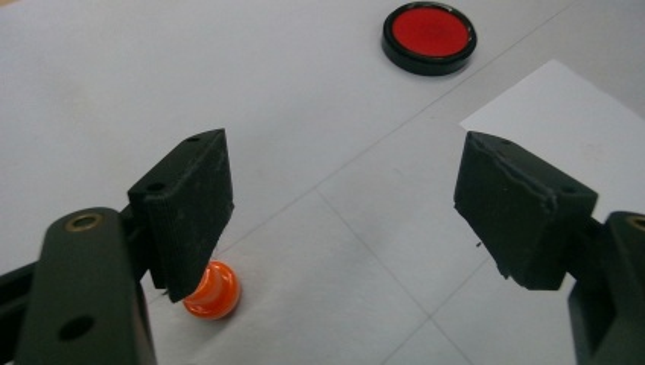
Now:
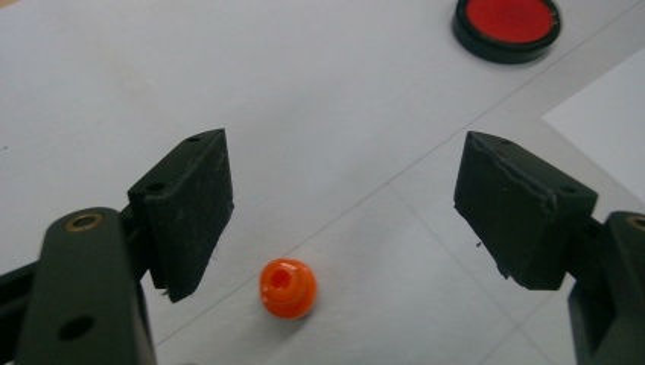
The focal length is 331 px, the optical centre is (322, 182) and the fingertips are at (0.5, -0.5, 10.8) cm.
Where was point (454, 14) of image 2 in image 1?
[382, 32]
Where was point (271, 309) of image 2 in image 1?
[193, 311]
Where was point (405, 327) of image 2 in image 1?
[324, 323]
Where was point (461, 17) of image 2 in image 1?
[388, 35]
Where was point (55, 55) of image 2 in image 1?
out of view
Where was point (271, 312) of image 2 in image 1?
[193, 314]
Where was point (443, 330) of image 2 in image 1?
[360, 324]
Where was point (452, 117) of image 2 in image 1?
[378, 125]
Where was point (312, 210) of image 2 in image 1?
[241, 215]
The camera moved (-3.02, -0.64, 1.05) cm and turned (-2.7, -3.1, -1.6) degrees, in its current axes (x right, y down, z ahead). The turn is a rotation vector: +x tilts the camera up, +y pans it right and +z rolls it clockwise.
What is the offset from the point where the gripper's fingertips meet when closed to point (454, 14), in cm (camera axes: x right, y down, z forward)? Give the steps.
Same point in image 1: (382, 32)
Lens distortion: small
Without the rotation = (382, 32) rotated by (2.7, 3.1, 1.6) degrees = (407, 13)
Disparity in x = 407 − 454 = -47 px
Pixels from centre = 407 − 322 = 85 px
Depth = (focal length × move right − pixels from centre × move ahead) / disparity = (331 × (-3.02) − 85 × 1.05) / (-47) = (-999.62 − 89.25) / (-47) = -1088.87 / (-47) = 23.2 cm
Right of the camera = (x − centre x) × depth / focal length = (454 − 322) × 23.2 / 331 = 9.3 cm
Down from the camera = (y − centre y) × depth / focal length = (14 − 182) × 23.2 / 331 = -11.8 cm
Offset = (right, down, depth) − fingertips = (9.3, -11.8, 23.2) − (0.5, -0.5, 10.8) = (8.8, -11.3, 12.4) cm
Between the fingers? no
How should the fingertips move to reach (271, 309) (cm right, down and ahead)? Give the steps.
Same point in image 1: (193, 311)
Lens distortion: small
Without the rotation = (193, 311) rotated by (2.7, 3.1, 1.6) degrees = (212, 288)
Disparity in x = 212 − 271 = -59 px
Pixels from centre = 212 − 322 = -110 px
Depth = (focal length × move right − pixels from centre × move ahead) / disparity = (331 × (-3.02) − (-110) × 1.05) / (-59) = (-999.62 − (-115.5)) / (-59) = -884.12 / (-59) = 15.0 cm
Right of the camera = (x − centre x) × depth / focal length = (271 − 322) × 15.0 / 331 = -2.3 cm
Down from the camera = (y − centre y) × depth / focal length = (309 − 182) × 15.0 / 331 = 5.8 cm
Offset = (right, down, depth) − fingertips = (-2.3, 5.8, 15.0) − (0.5, -0.5, 10.8) = (-2.8, 6.3, 4.2) cm
Between the fingers? no
